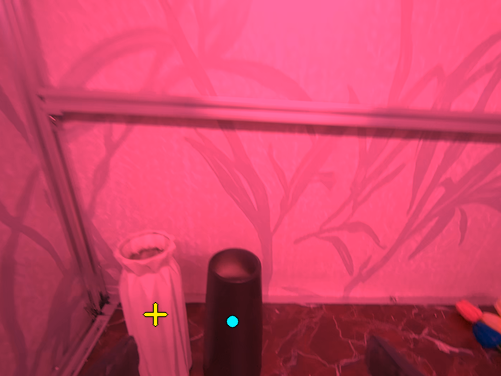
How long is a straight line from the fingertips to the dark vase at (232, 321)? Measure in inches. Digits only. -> 9.6
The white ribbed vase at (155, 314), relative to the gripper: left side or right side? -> left
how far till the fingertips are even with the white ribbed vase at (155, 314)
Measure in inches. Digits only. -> 6.2
